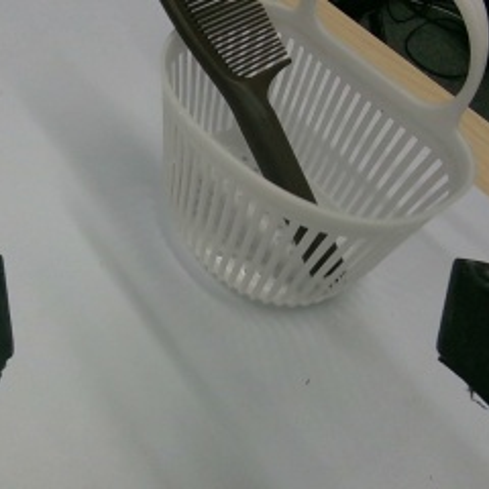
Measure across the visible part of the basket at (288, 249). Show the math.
True size ≈ 13.0 cm
Edges: (326, 31), (326, 298)
Apparent size = 298 - 31 = 267 px
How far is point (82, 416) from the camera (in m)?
0.202
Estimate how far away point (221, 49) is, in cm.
20.5
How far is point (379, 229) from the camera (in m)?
0.158
